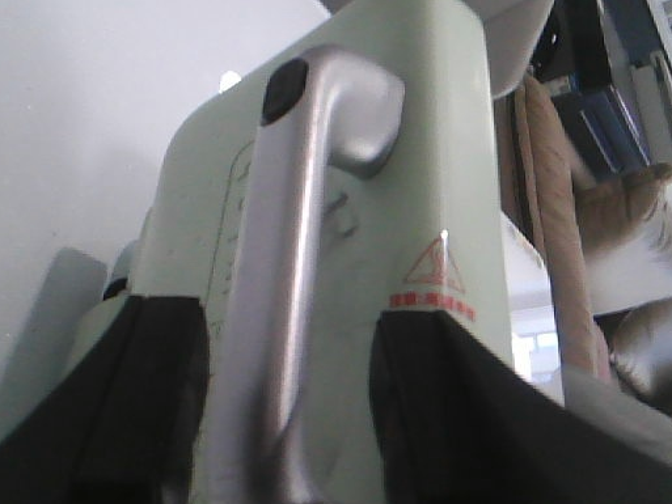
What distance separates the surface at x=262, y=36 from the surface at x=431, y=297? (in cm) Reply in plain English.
~44.5 centimeters
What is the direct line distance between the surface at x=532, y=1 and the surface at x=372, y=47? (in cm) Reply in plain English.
About 110.1 centimeters apart.
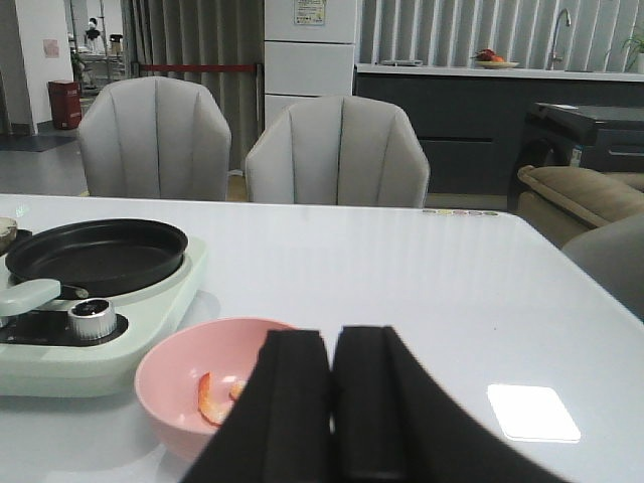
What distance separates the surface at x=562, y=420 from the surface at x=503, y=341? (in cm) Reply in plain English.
~11.3 centimeters
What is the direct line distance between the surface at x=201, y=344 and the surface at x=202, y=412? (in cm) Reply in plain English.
About 5.0 centimeters apart.
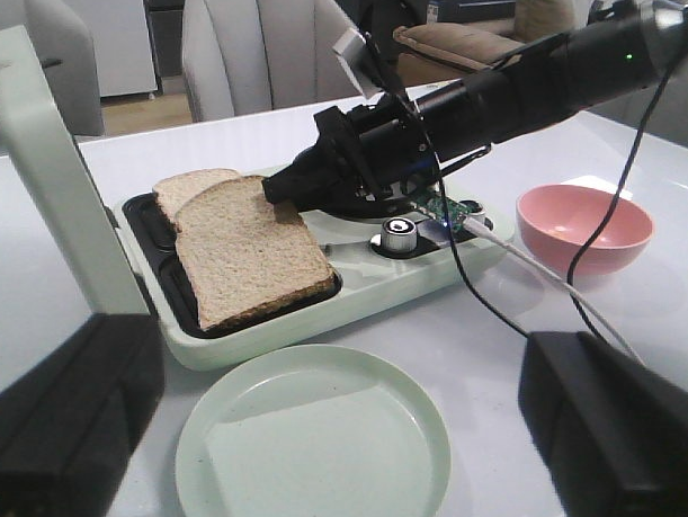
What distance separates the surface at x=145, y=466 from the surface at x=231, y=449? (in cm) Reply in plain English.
~5.8 centimeters
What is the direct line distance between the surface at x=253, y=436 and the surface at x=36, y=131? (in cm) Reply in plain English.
About 24.4 centimeters apart.
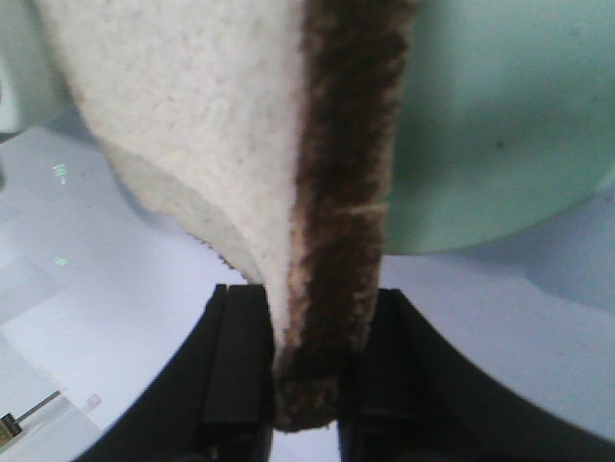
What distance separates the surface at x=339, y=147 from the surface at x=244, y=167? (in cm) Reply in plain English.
~3.0 centimeters
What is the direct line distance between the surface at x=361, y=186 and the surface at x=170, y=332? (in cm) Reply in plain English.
About 27.2 centimeters apart.
